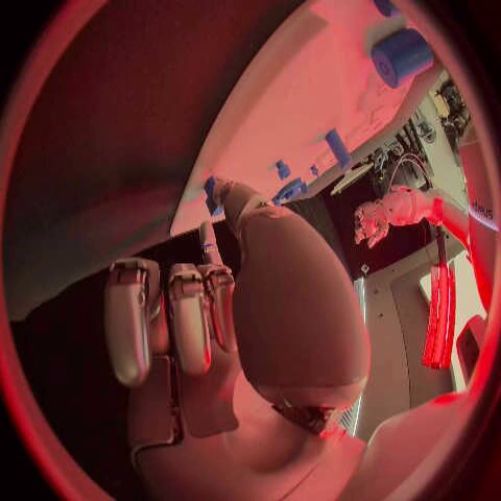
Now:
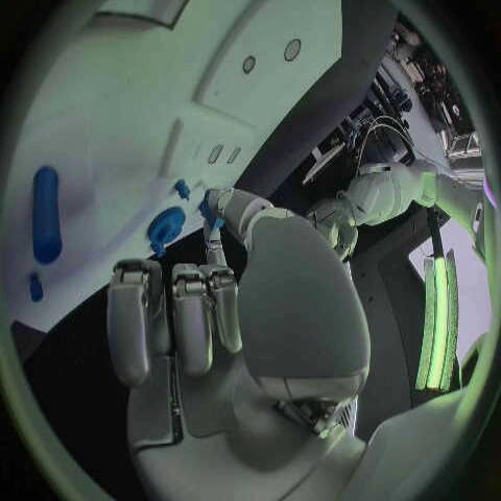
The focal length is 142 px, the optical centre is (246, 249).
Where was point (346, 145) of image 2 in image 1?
[373, 165]
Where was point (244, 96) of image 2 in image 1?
[355, 137]
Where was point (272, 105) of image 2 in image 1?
[357, 141]
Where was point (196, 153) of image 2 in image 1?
[330, 154]
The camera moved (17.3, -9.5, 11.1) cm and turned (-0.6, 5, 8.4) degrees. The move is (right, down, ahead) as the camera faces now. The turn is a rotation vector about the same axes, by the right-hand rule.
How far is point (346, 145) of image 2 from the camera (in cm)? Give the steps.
Match in image 1: (373, 165)
Lens distortion: too large to triangulate
Depth: about 100.7 cm
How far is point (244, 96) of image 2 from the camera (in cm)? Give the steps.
Match in image 1: (355, 137)
Lens distortion: too large to triangulate
Depth: about 10.4 cm
